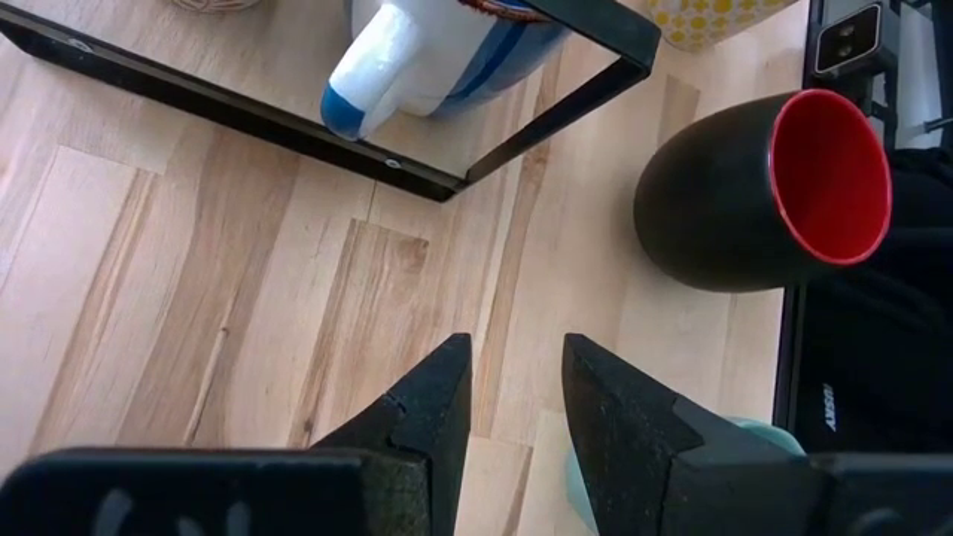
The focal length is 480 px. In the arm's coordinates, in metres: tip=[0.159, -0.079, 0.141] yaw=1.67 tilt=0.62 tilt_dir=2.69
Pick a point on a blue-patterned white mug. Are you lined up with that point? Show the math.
Blue-patterned white mug: at (441, 52)
Where the gripper would land, going straight down: (399, 355)
Gap right in the image ≈ -0.013 m (as if seen from straight overhead; perspective puts the point's pixel right of the landing spot)
Gap up in the image ≈ 0.090 m
Image right, in the arm's axes = (cos(yaw), sin(yaw)) = (cos(1.67), sin(1.67)) = (-0.099, 0.995)
Image up, in the arm's axes = (-sin(yaw), cos(yaw)) = (-0.995, -0.099)
Move = gap right × image right + gap up × image up = -0.013 × (-0.099, 0.995) + 0.090 × (-0.995, -0.099) = (-0.088, -0.022) m
Target = tip + move = (0.159, -0.079) + (-0.088, -0.022) = (0.071, -0.101) m
Distance to move = √((-0.088)² + (-0.022)²) = 0.091 m
Lined up (within 0.02 m)? 0.091 ≥ 0.02, so no
